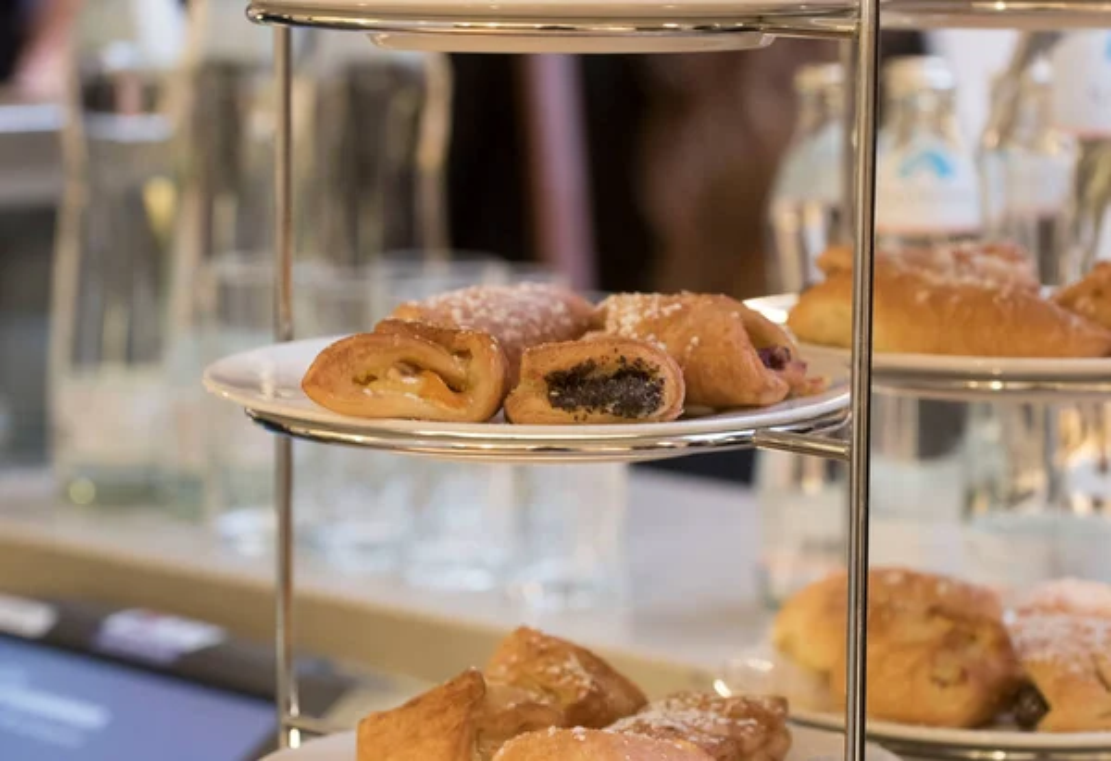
**Question:** Which sits closer to the camera, the baked pastry crust near x=911, y=647 or the round white plate near x=304, y=415, in this frame?
**Answer:** The round white plate is closer.

**Question:** Which sits closer to the camera, the metal tier rod near x=286, y=332 or the water bottle near x=810, y=178, in this frame?
**Answer:** The metal tier rod is closer.

**Question:** What's the z-distance of pixel x=782, y=469 from the camera? [metres]
**Answer:** Its depth is about 1.64 metres.

**Question:** How far is pixel x=580, y=621 from where the picture was taken? [metres]
**Answer:** Maybe 1.64 metres.

**Question:** What's the camera's distance to pixel x=930, y=137? [metres]
**Answer:** Approximately 1.48 metres.

